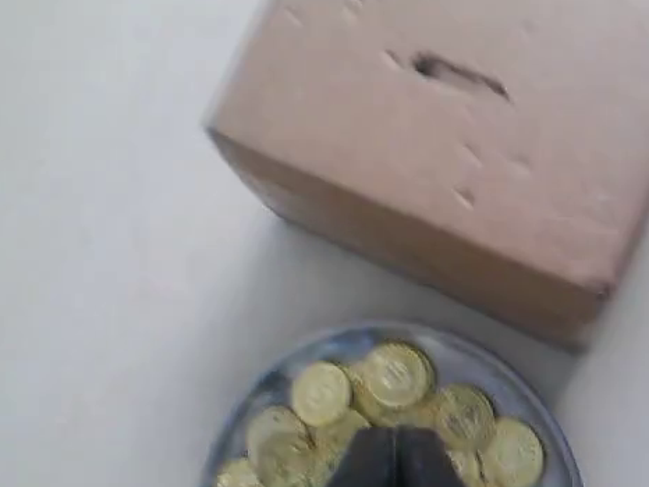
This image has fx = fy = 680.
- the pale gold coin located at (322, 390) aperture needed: 34 millimetres
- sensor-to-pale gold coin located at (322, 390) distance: 380 millimetres
